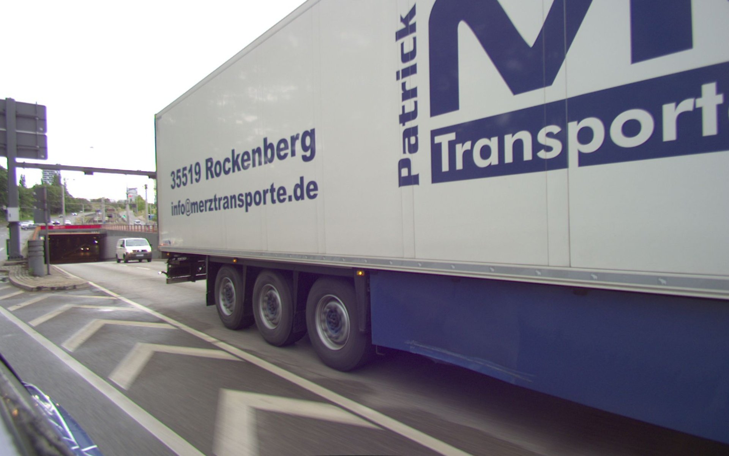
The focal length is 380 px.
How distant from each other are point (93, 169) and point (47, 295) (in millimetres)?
15118

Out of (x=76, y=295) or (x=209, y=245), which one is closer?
(x=209, y=245)

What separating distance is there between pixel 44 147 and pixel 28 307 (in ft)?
58.9

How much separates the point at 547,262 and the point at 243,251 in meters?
4.07

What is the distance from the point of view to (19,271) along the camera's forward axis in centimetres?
1621

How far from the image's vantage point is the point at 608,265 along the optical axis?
215 cm

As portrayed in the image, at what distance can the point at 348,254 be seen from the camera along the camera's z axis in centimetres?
374

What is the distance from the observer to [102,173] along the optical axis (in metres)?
22.6

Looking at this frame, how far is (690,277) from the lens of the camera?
1902mm

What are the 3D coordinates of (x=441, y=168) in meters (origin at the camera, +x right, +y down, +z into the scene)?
(0.64, -0.44, 2.95)

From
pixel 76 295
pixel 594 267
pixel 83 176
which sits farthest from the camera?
pixel 83 176

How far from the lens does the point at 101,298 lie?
9041 millimetres

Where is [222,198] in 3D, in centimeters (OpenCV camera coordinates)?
(-209, -42, 580)

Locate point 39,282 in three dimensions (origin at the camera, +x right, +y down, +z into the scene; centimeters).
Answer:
(-1014, 172, 1203)

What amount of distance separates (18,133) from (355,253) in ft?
84.0

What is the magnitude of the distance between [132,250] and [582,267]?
34.5 m

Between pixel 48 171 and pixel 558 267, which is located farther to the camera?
pixel 48 171

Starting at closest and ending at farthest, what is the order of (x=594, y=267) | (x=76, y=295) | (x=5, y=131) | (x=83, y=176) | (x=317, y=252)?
(x=594, y=267) → (x=317, y=252) → (x=76, y=295) → (x=5, y=131) → (x=83, y=176)

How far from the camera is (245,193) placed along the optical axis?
5260 millimetres

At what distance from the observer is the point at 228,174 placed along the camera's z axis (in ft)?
18.4

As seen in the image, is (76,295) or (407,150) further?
(76,295)

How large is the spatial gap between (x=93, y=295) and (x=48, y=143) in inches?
667

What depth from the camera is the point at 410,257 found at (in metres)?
3.11
